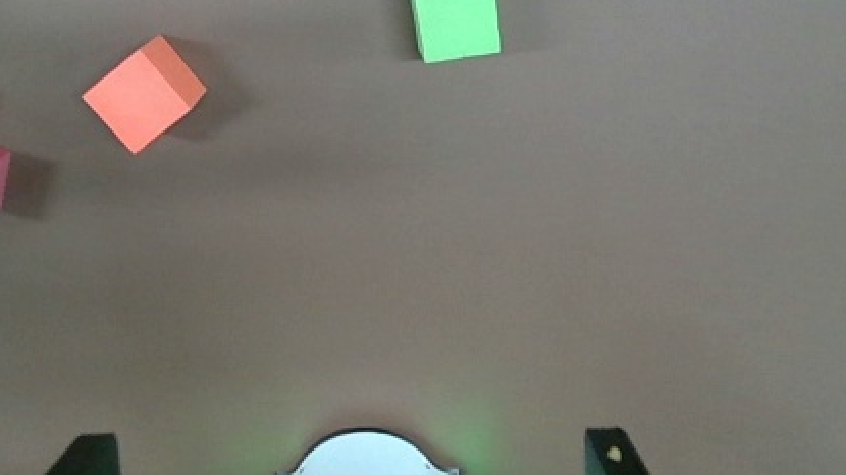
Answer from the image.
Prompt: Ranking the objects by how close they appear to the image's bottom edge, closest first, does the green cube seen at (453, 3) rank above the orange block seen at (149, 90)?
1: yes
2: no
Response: 2

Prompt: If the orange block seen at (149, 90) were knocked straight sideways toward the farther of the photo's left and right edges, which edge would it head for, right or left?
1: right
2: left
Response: 1

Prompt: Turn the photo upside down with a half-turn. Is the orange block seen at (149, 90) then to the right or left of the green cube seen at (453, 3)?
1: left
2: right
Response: 2

